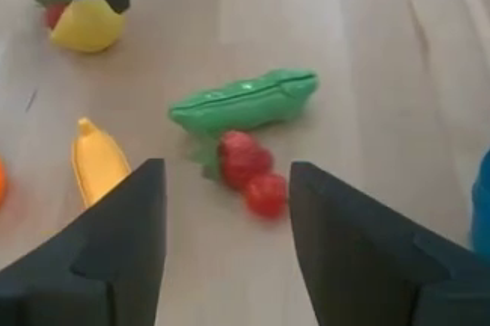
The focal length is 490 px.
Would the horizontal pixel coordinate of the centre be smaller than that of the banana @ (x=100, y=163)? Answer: No.
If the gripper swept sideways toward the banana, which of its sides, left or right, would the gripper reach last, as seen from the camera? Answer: Left.
